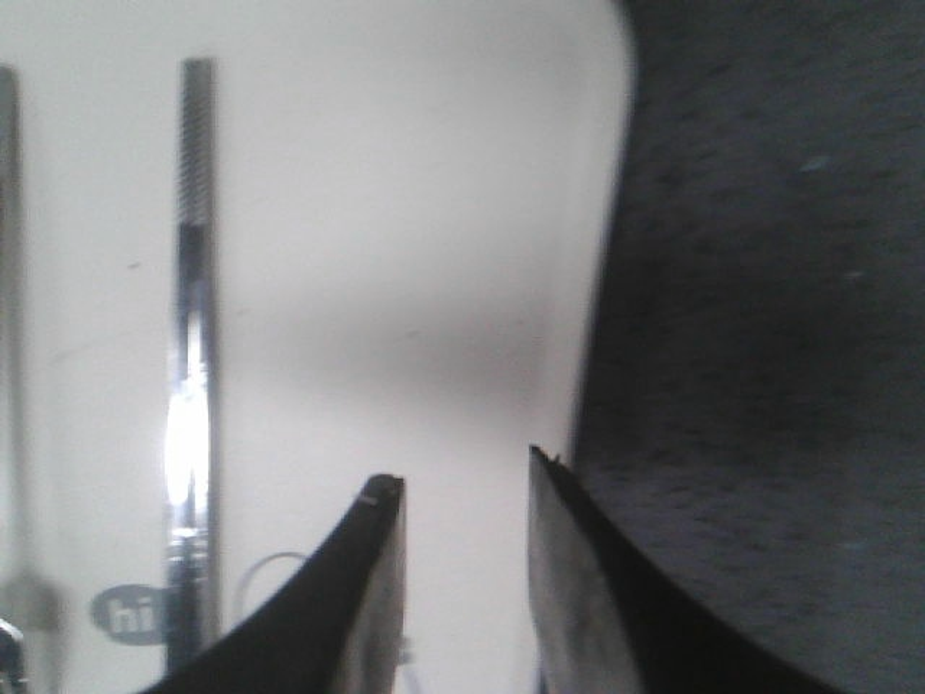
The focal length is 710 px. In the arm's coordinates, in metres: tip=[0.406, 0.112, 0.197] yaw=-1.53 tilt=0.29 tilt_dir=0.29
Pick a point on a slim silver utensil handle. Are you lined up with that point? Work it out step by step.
Slim silver utensil handle: at (191, 415)
Spot straight below the gripper: (494, 426)
Error right in the picture ≈ -0.082 m
Error up in the picture ≈ 0.005 m
Picture right, in the arm's axes = (cos(yaw), sin(yaw)) = (cos(-1.53), sin(-1.53)) = (0.041, -0.999)
Picture up, in the arm's axes = (-sin(yaw), cos(yaw)) = (0.999, 0.041)
Move = error right × picture right + error up × picture up = -0.082 × (0.041, -0.999) + 0.005 × (0.999, 0.041) = (0.002, 0.082) m
Target = tip + move = (0.406, 0.112) + (0.002, 0.082) = (0.408, 0.194) m
Length of the move = √(0.002² + 0.082²) = 0.082 m
Lined up (within 0.02 m)? 0.082 ≥ 0.02, so no
